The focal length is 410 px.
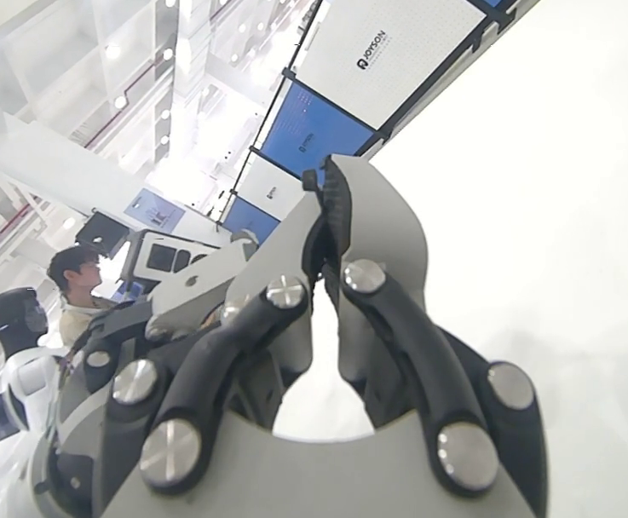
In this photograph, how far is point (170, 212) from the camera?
18.011 ft

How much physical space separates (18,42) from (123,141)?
239.9 cm

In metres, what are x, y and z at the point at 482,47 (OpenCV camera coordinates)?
(1.116, -1.384, 2.229)

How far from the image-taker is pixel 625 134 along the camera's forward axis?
0.20 m

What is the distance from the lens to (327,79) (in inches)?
114.72

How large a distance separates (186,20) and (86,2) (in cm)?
181.1

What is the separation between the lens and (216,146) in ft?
26.12

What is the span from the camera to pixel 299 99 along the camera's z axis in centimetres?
317.9

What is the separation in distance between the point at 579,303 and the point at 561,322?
13 millimetres

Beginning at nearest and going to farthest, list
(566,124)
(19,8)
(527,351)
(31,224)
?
(527,351), (566,124), (19,8), (31,224)

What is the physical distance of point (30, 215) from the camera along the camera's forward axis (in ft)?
24.32

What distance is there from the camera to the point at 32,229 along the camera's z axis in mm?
7604

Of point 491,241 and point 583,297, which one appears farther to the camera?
point 491,241

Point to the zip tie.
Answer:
(309,180)

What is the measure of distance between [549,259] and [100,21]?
8.18 metres

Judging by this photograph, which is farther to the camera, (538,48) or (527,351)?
(538,48)

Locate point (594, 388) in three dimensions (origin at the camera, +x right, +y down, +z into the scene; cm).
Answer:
(12.0, 5.2, 16.8)

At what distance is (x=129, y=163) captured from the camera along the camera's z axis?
7.73m
